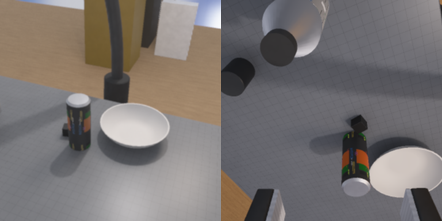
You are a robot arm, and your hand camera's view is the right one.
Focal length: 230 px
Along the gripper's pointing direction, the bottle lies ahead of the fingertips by 0.145 meters.
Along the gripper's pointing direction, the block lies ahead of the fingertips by 0.297 meters.
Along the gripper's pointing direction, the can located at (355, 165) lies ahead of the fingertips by 0.221 meters.
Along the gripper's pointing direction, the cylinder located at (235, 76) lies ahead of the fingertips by 0.267 meters.
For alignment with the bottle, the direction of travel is left.
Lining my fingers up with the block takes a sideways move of 0.038 meters right.
